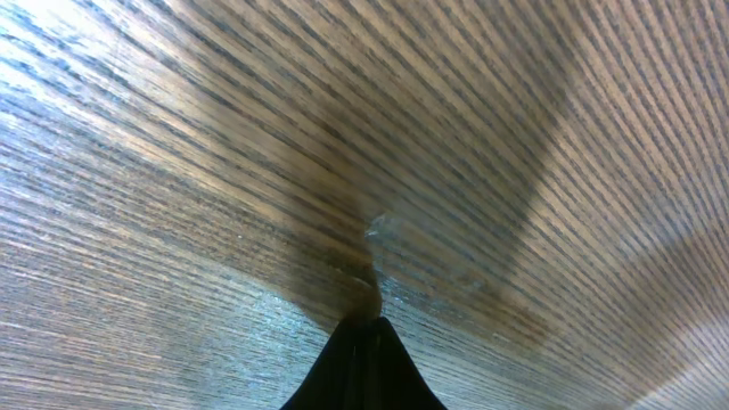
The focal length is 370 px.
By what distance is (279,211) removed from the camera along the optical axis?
0.071 meters

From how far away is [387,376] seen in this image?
64mm

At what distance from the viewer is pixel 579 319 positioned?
12.3 cm

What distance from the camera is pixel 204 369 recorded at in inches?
3.54

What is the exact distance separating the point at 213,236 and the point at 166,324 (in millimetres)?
26

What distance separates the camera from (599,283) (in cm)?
11.4

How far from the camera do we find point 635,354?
15.0 centimetres

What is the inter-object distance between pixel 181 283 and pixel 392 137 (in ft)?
0.167

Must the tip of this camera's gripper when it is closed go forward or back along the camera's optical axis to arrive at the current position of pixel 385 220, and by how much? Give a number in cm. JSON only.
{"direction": "back", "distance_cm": 1.7}

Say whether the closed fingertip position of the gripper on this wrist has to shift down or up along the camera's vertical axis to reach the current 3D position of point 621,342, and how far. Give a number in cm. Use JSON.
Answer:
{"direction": "down", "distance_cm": 1.9}

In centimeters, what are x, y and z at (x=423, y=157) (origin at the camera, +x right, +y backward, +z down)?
(1.1, -7.3, -0.9)

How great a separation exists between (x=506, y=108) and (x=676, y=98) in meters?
0.043

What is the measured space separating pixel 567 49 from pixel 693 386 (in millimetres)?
216

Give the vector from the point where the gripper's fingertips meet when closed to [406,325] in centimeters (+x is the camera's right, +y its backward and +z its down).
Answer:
(1.2, -0.5, -0.1)

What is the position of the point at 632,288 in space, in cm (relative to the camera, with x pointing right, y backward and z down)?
(8.8, -12.1, 2.7)

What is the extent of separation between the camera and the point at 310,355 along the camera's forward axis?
0.319 ft

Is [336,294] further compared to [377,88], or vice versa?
[336,294]

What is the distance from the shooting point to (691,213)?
10.6cm

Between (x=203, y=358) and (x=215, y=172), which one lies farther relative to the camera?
(x=203, y=358)

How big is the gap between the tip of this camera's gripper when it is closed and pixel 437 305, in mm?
22

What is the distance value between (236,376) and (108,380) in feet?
0.092

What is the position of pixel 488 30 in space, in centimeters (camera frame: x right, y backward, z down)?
(2.1, -6.2, -3.0)

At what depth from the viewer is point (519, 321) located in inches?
4.49

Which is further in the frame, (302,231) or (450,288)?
(450,288)

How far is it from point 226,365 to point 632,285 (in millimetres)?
126
